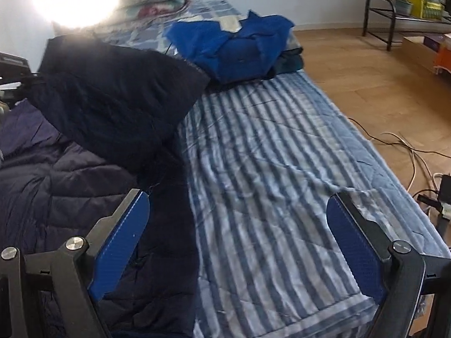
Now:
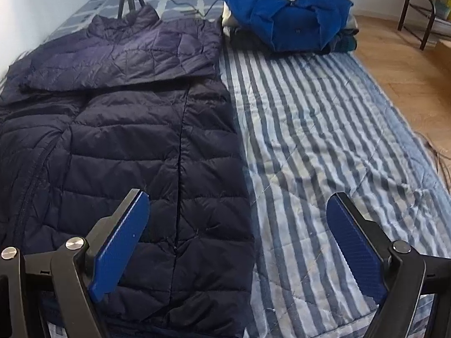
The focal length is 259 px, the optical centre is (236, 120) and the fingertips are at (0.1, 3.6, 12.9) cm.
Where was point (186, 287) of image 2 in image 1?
[145, 295]
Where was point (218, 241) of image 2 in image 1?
[169, 255]
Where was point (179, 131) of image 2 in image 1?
[136, 167]
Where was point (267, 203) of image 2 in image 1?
[213, 221]
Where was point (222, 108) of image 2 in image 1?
[172, 143]
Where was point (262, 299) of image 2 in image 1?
[213, 303]
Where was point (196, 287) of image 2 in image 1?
[152, 295]
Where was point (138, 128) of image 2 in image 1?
[104, 169]
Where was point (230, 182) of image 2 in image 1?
[177, 206]
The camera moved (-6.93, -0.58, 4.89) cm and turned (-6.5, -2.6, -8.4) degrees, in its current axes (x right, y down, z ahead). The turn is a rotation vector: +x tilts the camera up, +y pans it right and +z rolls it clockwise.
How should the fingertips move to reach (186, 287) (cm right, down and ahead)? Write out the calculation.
Match in image 1: (145, 295)
Lens distortion: too large to triangulate
Depth by eye ≈ 20.6 cm
Right of the camera ≈ -4.7 cm
Down from the camera ≈ 15.9 cm
From the fingertips = (right, down, depth) − fingertips = (-4.7, 15.9, 20.6) − (0.1, 3.6, 12.9) = (-4.8, 12.3, 7.7) cm
Between the fingers? no
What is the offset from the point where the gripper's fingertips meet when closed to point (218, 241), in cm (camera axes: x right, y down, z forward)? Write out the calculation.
Match in image 1: (169, 255)
Lens distortion: too large to triangulate
Depth by eye ≈ 23.9 cm
Right of the camera ≈ -1.8 cm
Down from the camera ≈ 12.1 cm
From the fingertips = (right, down, depth) − fingertips = (-1.8, 12.1, 23.9) − (0.1, 3.6, 12.9) = (-1.9, 8.5, 11.0) cm
Between the fingers? no
